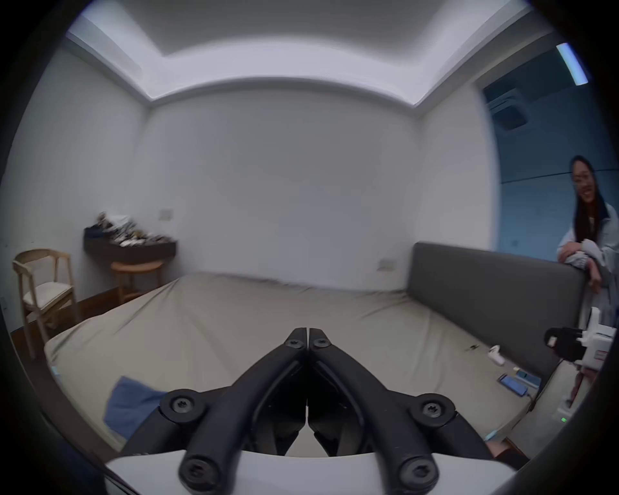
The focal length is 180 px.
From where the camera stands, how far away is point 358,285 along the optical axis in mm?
1611

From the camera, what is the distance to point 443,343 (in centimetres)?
76.9

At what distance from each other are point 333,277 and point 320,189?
0.774 metres

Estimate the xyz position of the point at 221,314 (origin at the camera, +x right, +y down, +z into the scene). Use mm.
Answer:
(-481, 359, 878)

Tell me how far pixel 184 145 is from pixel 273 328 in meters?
1.865

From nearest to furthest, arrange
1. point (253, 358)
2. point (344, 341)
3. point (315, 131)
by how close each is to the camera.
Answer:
1. point (253, 358)
2. point (344, 341)
3. point (315, 131)

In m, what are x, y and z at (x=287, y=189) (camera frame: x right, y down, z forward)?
(-0.188, -0.495, 1.492)

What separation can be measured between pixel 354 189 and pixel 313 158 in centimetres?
45.5

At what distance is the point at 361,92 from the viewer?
50.71 inches

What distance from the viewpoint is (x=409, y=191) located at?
1.556 m

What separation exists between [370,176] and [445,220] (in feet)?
2.495

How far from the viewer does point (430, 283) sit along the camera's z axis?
1.183 m

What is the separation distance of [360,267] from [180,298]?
143.3 cm

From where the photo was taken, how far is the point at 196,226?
4.776 ft

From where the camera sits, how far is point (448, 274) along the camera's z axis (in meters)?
1.008

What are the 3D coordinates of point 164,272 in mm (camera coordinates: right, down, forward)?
(-1458, 242, 1462)

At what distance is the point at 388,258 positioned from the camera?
1.604 metres

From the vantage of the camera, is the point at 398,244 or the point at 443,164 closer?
the point at 443,164

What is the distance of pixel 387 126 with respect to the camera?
1484 mm

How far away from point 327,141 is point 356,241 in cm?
94.3

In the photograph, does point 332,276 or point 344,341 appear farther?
point 332,276

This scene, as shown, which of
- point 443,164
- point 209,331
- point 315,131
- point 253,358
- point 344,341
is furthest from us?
point 315,131

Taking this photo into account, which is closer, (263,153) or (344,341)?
(344,341)
